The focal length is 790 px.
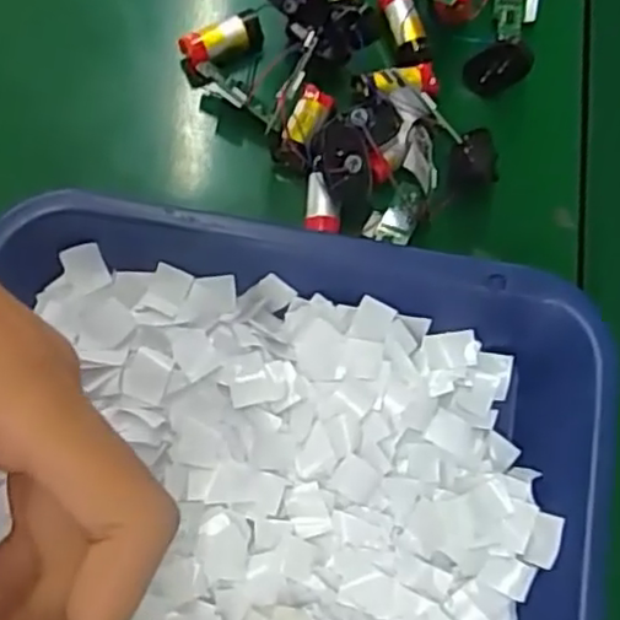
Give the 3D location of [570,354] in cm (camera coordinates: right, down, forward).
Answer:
(10.7, 1.8, 32.8)

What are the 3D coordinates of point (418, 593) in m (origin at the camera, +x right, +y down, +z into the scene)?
(0.041, 0.109, 0.300)

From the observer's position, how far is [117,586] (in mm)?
161

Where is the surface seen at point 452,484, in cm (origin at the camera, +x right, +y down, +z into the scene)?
(5.6, 6.9, 31.2)

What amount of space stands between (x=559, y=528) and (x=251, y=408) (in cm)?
12.7

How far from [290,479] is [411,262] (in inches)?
3.86

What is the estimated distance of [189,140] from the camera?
35.6 centimetres

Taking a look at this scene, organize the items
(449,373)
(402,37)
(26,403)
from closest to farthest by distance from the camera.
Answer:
(26,403)
(449,373)
(402,37)

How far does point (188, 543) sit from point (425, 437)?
0.334 feet

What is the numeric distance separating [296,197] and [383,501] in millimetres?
144

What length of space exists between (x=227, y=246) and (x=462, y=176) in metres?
0.108

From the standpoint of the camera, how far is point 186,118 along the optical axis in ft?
1.164

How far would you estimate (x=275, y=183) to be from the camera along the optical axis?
0.367 meters

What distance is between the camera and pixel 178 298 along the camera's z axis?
0.316 meters

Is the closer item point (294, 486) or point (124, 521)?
point (124, 521)

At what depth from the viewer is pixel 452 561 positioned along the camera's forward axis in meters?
0.304

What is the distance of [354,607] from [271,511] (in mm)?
47

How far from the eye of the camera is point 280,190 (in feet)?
1.205

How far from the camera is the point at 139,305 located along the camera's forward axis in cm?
31.7

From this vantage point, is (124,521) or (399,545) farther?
(399,545)

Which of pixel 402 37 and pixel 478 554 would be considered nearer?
pixel 478 554

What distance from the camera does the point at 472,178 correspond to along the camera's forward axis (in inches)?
13.55

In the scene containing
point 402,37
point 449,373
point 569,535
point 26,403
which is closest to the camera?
point 26,403
